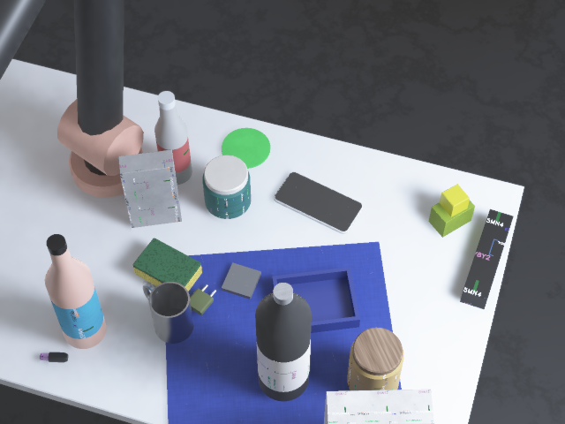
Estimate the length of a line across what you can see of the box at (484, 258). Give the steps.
Physical span ≈ 4.4 cm
Edges: (475, 255), (498, 262)
Span in the image = √((498 − 475)² + (262 − 255)²) = 24 px
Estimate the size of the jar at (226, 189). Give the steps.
Physical span ≈ 11.9 cm
Edges: (226, 155), (226, 218)
Span in the image = 218 − 155 = 63 px
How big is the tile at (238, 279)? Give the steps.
Physical span ≈ 5.5 cm
Edges: (227, 276), (255, 285)
Span in the image = √((255 − 227)² + (285 − 276)²) = 29 px
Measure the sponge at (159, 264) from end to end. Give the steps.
Physical span ≈ 10.9 cm
Edges: (141, 254), (193, 282)
Span in the image = √((193 − 141)² + (282 − 254)²) = 59 px
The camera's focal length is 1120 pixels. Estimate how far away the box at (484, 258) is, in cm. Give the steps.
Distance = focal length × physical span / span in the image = 1120 × 4.4 / 24 = 205.3 cm
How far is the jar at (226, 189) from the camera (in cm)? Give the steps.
Distance = focal length × physical span / span in the image = 1120 × 11.9 / 63 = 211.6 cm
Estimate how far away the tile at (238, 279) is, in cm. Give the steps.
Distance = focal length × physical span / span in the image = 1120 × 5.5 / 29 = 212.4 cm
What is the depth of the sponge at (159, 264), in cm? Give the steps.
Distance = focal length × physical span / span in the image = 1120 × 10.9 / 59 = 206.9 cm
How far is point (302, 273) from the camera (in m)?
2.02
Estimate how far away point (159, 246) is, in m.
2.04
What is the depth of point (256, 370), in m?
1.95
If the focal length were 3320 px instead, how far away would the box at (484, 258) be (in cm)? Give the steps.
Distance = focal length × physical span / span in the image = 3320 × 4.4 / 24 = 608.7 cm
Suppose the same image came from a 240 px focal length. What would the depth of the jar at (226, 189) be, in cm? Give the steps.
Distance = focal length × physical span / span in the image = 240 × 11.9 / 63 = 45.3 cm
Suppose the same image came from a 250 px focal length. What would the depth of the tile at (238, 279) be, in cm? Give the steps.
Distance = focal length × physical span / span in the image = 250 × 5.5 / 29 = 47.4 cm
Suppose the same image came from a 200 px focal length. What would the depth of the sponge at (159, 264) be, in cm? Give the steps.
Distance = focal length × physical span / span in the image = 200 × 10.9 / 59 = 36.9 cm
